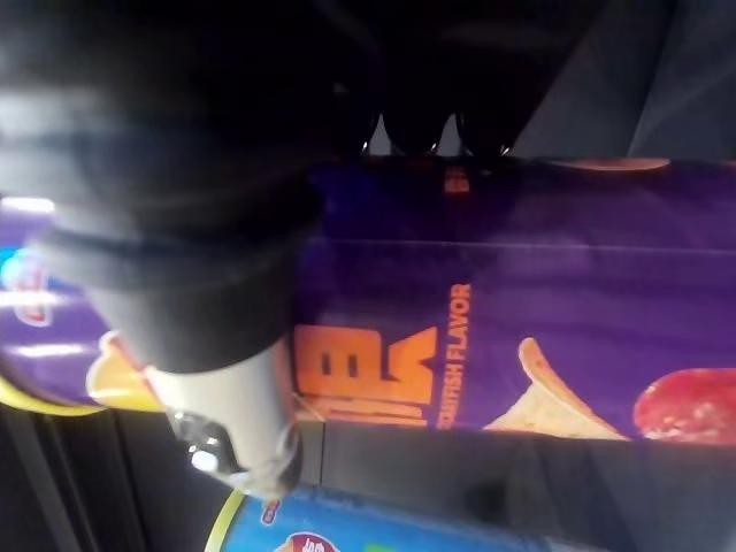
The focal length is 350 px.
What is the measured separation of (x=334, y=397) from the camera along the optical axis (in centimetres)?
8.0

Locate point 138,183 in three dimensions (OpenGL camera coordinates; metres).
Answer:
(-0.027, 0.013, -0.042)

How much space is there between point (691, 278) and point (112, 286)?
0.101 meters

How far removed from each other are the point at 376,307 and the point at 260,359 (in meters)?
0.024

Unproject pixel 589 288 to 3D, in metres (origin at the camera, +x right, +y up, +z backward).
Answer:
(0.046, 0.000, -0.068)

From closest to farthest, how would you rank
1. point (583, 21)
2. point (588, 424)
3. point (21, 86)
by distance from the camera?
point (21, 86)
point (583, 21)
point (588, 424)

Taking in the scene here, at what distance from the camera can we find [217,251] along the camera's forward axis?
4.9 cm

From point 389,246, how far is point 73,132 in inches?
1.97

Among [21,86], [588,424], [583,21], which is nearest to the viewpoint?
[21,86]

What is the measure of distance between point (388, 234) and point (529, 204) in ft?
0.102

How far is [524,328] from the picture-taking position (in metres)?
0.071

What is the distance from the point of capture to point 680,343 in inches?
2.71

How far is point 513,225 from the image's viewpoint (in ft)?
0.233

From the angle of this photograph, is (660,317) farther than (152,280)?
Yes

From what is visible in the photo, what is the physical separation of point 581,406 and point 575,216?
41 millimetres

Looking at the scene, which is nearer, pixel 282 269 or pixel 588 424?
pixel 282 269

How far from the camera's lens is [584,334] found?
0.231 ft

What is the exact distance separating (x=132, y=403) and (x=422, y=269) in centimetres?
7.9

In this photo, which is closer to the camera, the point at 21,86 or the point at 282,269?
the point at 21,86

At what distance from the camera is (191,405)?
0.064m

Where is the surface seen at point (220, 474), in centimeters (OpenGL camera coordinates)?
(-2.9, -3.9, -7.3)

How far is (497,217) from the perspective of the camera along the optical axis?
0.072 meters

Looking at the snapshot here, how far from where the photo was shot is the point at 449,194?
0.074 metres
